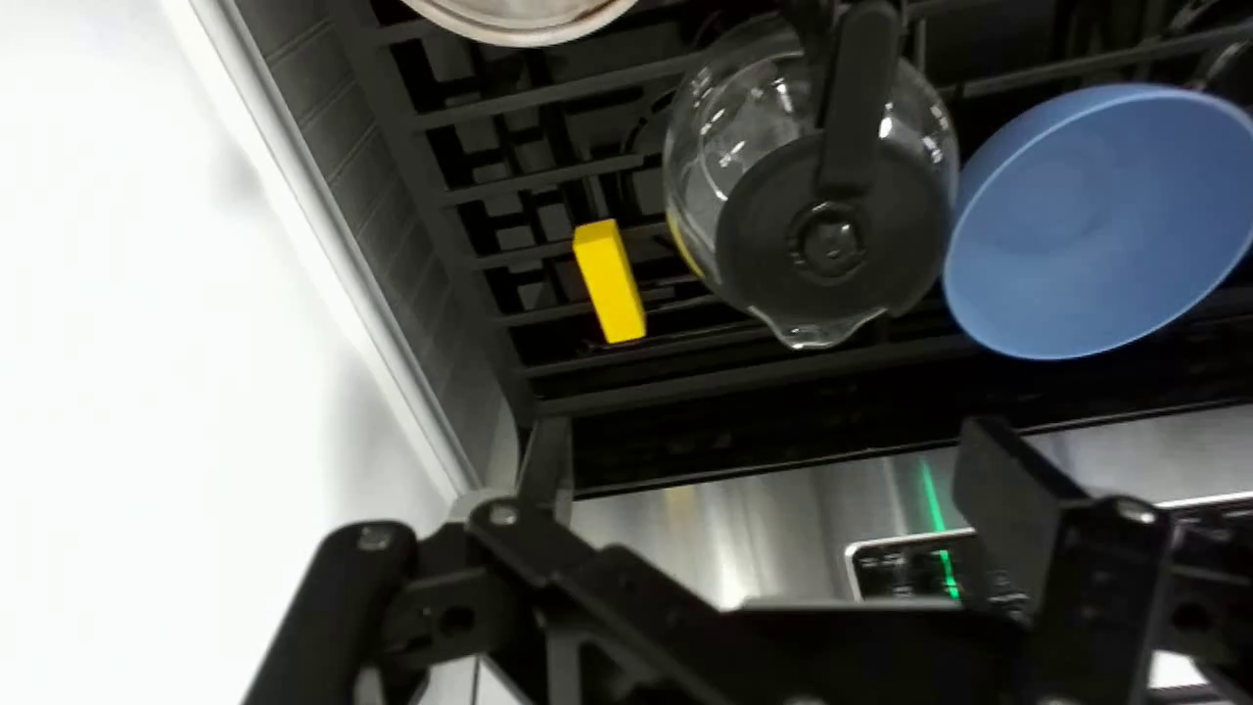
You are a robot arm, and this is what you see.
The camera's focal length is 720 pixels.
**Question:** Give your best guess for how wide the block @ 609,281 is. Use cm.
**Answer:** around 3.2 cm

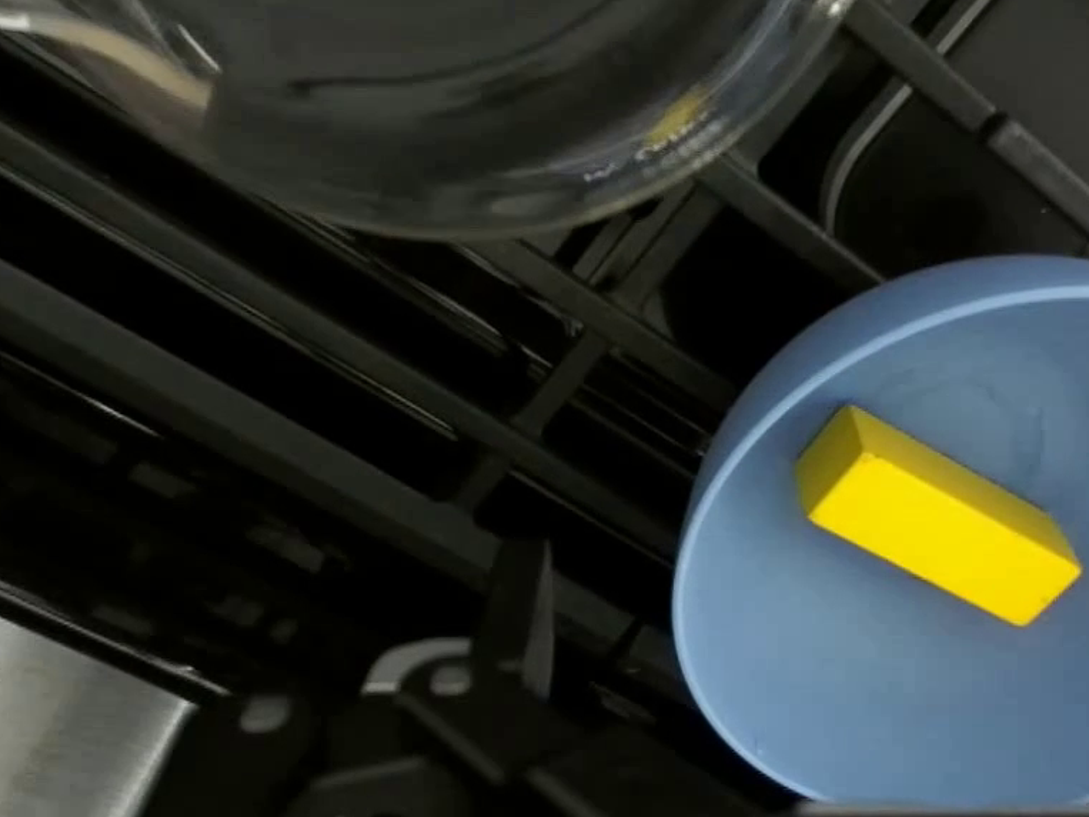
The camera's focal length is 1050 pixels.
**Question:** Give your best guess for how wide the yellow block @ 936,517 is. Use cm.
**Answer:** around 3.5 cm

